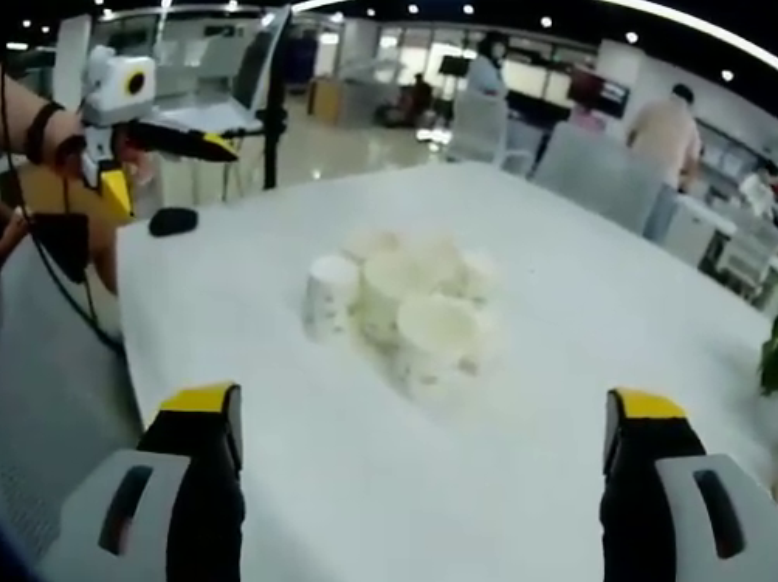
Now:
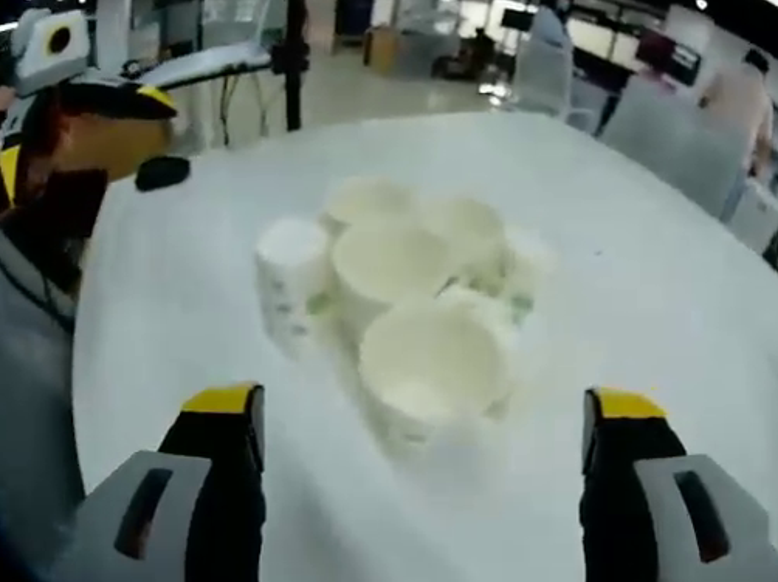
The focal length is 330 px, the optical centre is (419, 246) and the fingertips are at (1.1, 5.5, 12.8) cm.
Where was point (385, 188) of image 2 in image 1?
[379, 233]
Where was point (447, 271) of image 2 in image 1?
[430, 284]
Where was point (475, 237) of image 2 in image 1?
[443, 261]
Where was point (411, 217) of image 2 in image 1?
[402, 252]
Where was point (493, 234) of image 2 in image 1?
[455, 258]
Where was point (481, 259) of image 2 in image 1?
[449, 276]
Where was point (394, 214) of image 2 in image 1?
[390, 251]
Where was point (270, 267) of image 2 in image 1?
[323, 285]
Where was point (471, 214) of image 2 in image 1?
[441, 248]
